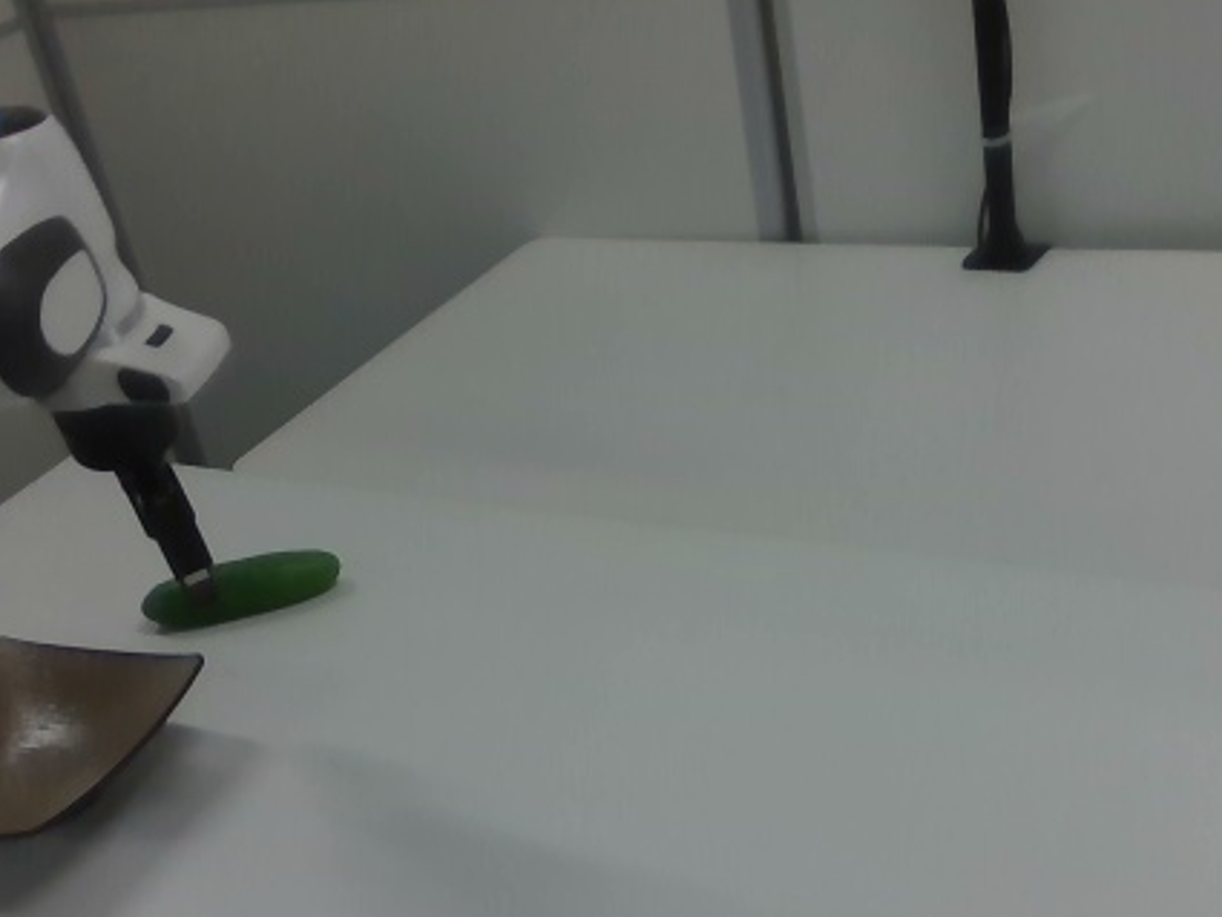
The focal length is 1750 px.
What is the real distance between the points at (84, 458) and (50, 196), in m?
0.192
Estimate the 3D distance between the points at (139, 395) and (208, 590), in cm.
16.3
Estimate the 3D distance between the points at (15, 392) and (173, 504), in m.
0.166
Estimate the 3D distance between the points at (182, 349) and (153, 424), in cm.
7.1
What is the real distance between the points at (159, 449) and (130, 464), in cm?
2.1
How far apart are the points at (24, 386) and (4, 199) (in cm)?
10.6
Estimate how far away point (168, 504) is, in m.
1.131
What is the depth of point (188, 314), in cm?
110.8
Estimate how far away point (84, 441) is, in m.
1.126
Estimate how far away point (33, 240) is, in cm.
98.3
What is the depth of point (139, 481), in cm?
114.6
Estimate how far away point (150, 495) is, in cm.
114.2
